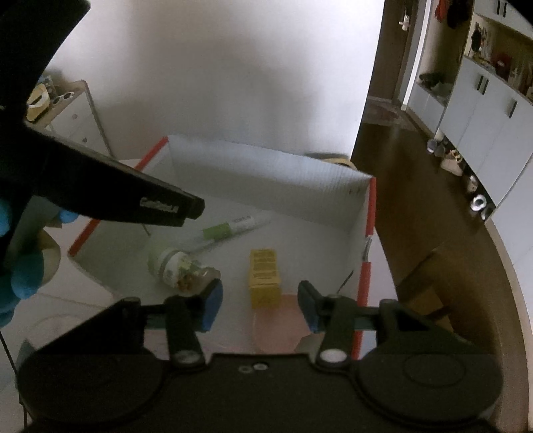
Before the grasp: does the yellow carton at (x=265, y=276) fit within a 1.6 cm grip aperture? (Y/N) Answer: N
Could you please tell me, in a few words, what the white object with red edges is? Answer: An open box
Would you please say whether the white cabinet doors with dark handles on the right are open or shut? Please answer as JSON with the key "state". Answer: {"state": "shut"}
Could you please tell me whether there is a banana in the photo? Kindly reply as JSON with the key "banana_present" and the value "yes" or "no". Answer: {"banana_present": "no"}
